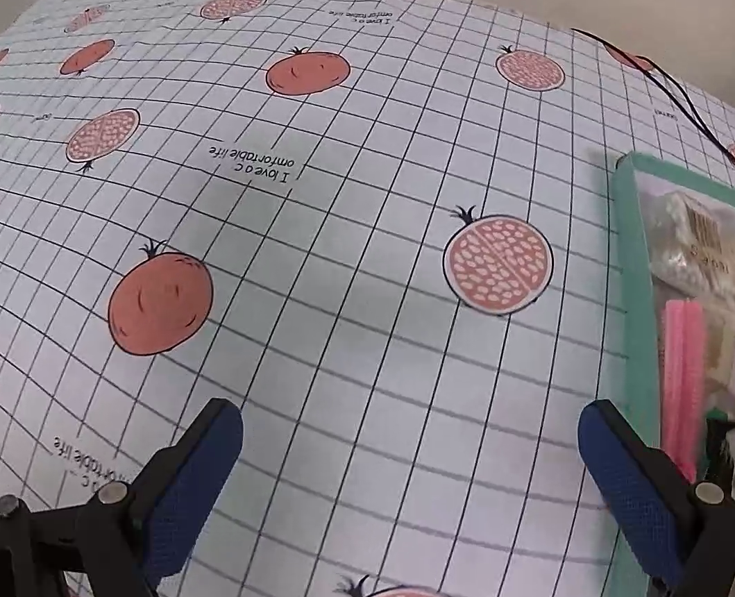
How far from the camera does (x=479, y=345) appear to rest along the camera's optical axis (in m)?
0.214

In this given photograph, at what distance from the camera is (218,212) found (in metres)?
0.248

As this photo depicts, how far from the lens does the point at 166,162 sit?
0.267 meters

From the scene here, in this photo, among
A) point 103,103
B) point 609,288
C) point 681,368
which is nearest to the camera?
point 681,368

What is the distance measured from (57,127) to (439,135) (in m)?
0.339

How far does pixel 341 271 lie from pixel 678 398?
0.189m

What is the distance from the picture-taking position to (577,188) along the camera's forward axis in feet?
0.860

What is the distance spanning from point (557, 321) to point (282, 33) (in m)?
0.336

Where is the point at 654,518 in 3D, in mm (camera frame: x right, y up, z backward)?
(55, -44, -61)

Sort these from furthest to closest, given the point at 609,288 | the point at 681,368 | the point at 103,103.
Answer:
the point at 103,103, the point at 609,288, the point at 681,368

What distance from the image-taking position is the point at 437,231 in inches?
9.59

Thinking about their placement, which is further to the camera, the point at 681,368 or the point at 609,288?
the point at 609,288

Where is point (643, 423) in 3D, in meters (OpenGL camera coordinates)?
(0.139, -0.066, -0.179)

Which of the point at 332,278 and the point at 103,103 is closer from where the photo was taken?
the point at 332,278

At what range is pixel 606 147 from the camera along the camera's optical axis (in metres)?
0.283

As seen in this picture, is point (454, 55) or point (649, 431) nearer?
point (649, 431)

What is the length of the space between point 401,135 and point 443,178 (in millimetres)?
46

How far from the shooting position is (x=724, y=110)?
0.334 meters

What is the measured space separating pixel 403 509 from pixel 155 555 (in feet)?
0.456

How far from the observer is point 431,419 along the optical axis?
198mm

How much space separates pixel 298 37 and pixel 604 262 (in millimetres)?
315

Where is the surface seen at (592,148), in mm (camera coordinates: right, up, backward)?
(170, 115, -280)

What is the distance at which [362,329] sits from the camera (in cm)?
21.8
